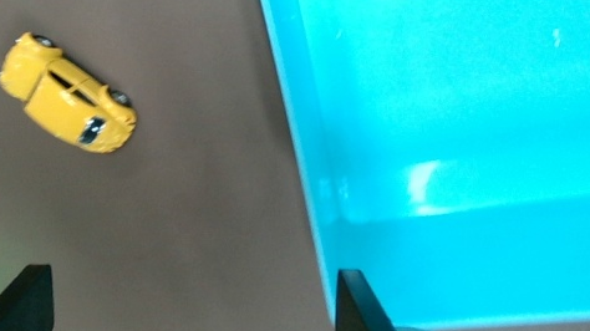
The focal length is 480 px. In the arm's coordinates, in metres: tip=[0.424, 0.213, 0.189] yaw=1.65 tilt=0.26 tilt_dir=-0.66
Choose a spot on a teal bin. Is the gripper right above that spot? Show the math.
Teal bin: at (274, 10)
Where the gripper would land: (257, 126)
Error right in the image ≈ 0.018 m
Error up in the image ≈ 0.087 m
Image right, in the arm's axes = (cos(yaw), sin(yaw)) = (cos(1.65), sin(1.65)) = (-0.079, 0.997)
Image up, in the arm's axes = (-sin(yaw), cos(yaw)) = (-0.997, -0.079)
Move = error right × image right + error up × image up = 0.018 × (-0.079, 0.997) + 0.087 × (-0.997, -0.079) = (-0.088, 0.011) m
New position = tip + move = (0.424, 0.213) + (-0.088, 0.011) = (0.336, 0.224) m
Length of the move = √((-0.088)² + 0.011²) = 0.089 m
Lined up (within 0.02 m)? 0.089 ≥ 0.02, so no
